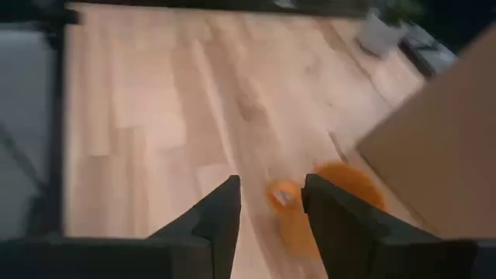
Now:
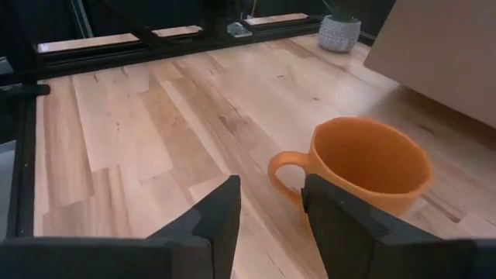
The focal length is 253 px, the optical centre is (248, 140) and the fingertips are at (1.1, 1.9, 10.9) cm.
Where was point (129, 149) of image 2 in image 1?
[151, 113]
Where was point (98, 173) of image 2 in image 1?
[122, 131]
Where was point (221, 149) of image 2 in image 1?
[231, 134]
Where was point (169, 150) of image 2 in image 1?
[186, 124]
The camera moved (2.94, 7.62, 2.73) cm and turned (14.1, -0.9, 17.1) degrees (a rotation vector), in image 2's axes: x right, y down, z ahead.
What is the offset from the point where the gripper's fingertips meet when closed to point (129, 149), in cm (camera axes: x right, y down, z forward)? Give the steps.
Same point in image 1: (151, 113)
Lens distortion: small
Corrected for the turn = (151, 113) rotated by (-14.1, 0.9, -17.1) degrees = (159, 204)
Parallax in y = 204 - 149 = 55 px
Pixels from centre = 204 - 140 = 64 px
Depth = (focal length · move down - pixels from centre · move ahead) / parallax = (253 · 7.62 - 64 · 2.73) / 55 = (1927.86 - 174.72) / 55 = 1753.14 / 55 = 31.9 cm
Right of the camera ≈ -15.2 cm
Down from the camera ≈ 1.2 cm
Offset = (right, down, depth) - fingertips = (-15.2, 1.2, 31.9) - (1.1, 1.9, 10.9) = (-16.3, -0.7, 21.0) cm
Between the fingers? no
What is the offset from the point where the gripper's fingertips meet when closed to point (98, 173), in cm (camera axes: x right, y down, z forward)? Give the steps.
Same point in image 1: (122, 131)
Lens distortion: small
Corrected for the turn = (122, 131) rotated by (-14.1, 0.9, -17.1) degrees = (134, 232)
Parallax in y = 232 - 173 = 59 px
Pixels from centre = 232 - 140 = 92 px
Depth = (focal length · move down - pixels from centre · move ahead) / parallax = (253 · 7.62 - 92 · 2.73) / 59 = (1927.86 - 251.16) / 59 = 1676.7 / 59 = 28.4 cm
Right of the camera ≈ -17.0 cm
Down from the camera ≈ 3.8 cm
Offset = (right, down, depth) - fingertips = (-17.0, 3.8, 28.4) - (1.1, 1.9, 10.9) = (-18.1, 1.9, 17.5) cm
Between the fingers? no
